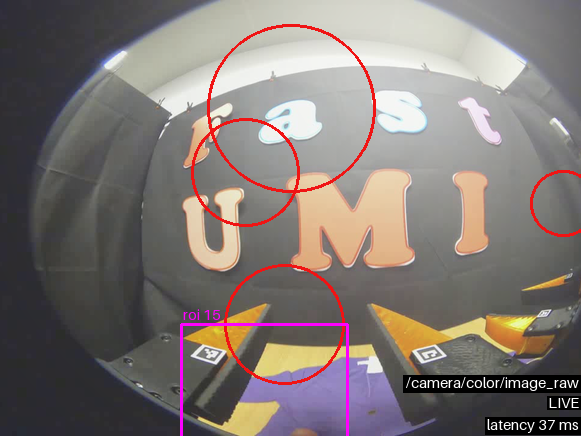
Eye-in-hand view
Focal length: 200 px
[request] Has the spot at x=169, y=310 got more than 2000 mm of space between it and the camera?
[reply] No
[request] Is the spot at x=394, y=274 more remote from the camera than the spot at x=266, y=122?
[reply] No
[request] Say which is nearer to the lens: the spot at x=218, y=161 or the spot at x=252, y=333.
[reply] The spot at x=252, y=333
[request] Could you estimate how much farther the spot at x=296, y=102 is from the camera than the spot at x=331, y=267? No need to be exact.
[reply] 125 mm
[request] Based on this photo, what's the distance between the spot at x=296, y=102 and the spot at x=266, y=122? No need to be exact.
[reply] 168 mm
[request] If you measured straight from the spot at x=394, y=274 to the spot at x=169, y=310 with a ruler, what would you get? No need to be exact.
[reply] 1105 mm
